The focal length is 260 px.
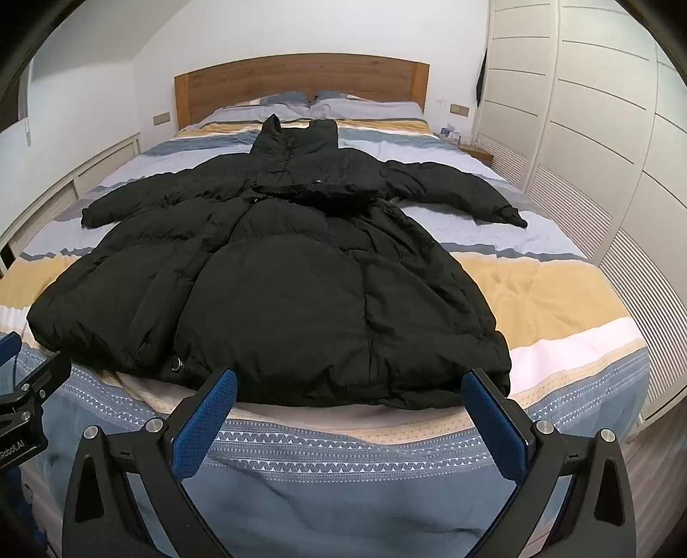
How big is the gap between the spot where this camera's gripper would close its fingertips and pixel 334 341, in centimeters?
7.7

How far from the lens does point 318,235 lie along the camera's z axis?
0.31 metres

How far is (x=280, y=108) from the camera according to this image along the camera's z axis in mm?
1299

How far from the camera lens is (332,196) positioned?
0.35 meters

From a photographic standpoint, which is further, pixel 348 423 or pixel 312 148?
pixel 312 148

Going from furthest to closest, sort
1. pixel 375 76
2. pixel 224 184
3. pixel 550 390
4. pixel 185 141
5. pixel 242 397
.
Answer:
1. pixel 375 76
2. pixel 185 141
3. pixel 224 184
4. pixel 550 390
5. pixel 242 397

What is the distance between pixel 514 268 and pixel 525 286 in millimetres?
40

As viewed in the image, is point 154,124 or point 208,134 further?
point 154,124

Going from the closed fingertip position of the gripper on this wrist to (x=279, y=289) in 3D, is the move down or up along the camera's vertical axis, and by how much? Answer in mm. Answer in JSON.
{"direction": "up", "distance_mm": 39}

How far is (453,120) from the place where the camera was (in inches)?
65.29

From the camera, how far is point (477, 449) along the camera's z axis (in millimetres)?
189

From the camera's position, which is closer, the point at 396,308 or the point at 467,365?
the point at 467,365

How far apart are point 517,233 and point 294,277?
49.3cm

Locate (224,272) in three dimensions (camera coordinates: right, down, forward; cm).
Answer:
(-12.2, -1.9, 23.7)

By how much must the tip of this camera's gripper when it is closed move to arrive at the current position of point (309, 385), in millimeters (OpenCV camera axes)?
(-31, 33, 59)

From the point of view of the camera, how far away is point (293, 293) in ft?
0.77

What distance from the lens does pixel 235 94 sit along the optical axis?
1.34 m

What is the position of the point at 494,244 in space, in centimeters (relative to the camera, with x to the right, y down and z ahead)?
(26.8, -9.0, 43.5)

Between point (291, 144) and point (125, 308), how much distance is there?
659 mm

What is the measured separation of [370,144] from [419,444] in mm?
1002

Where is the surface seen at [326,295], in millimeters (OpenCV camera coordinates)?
(-22, 3, 246)

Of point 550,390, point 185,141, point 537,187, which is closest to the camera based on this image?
point 550,390

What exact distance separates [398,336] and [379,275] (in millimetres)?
87

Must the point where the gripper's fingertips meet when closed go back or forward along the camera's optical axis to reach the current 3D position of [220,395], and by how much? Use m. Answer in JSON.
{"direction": "back", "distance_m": 0.039}

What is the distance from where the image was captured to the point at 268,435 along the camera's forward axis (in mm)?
184

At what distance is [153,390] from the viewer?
0.631 feet

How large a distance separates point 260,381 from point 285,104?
67.80 inches
